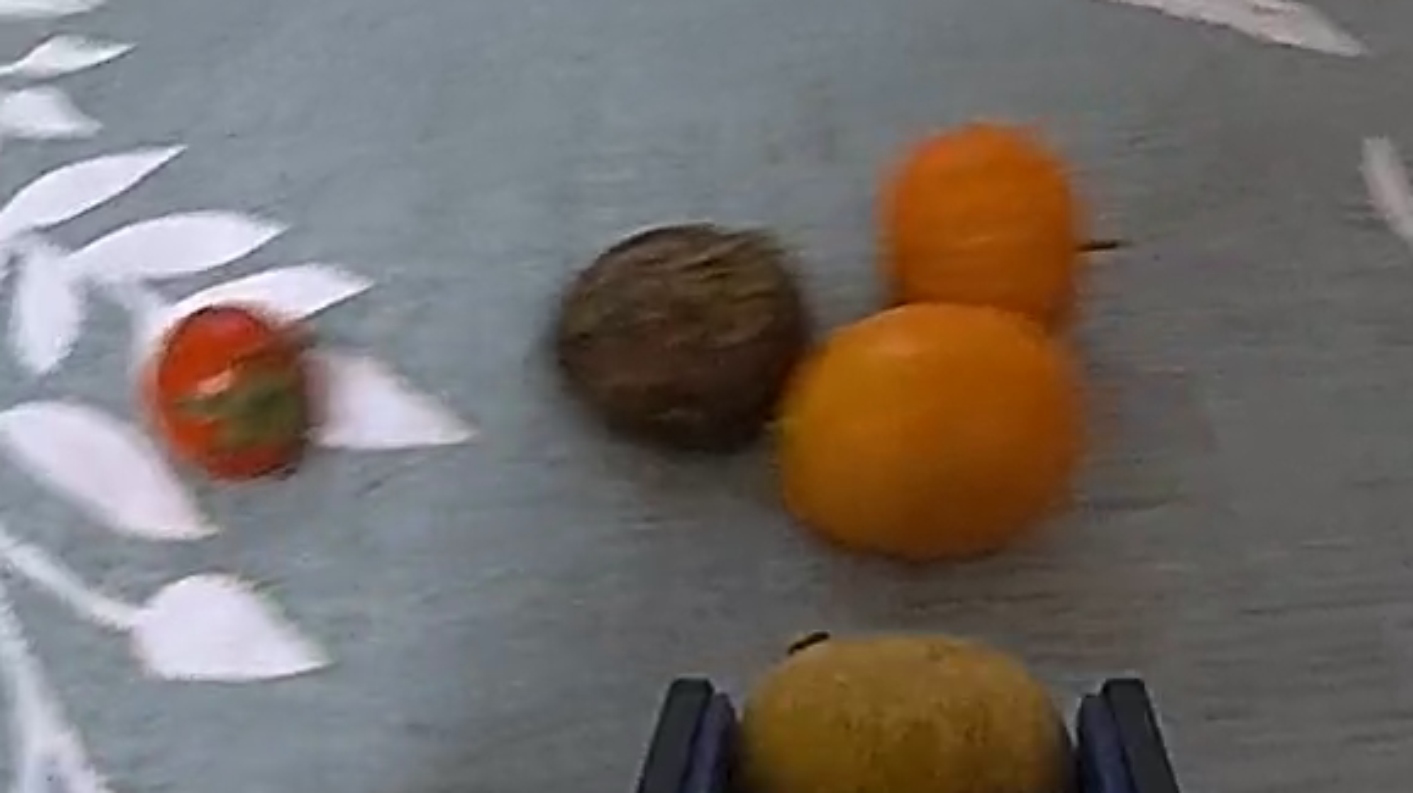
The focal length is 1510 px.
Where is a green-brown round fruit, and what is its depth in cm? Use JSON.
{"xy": [904, 777], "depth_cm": 11.0}
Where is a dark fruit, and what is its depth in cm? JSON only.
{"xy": [686, 325], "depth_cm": 22.3}
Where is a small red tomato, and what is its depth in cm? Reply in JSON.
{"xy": [225, 369], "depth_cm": 20.5}
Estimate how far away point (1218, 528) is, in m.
0.23
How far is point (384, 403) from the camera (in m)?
0.23
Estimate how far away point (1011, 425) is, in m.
0.20
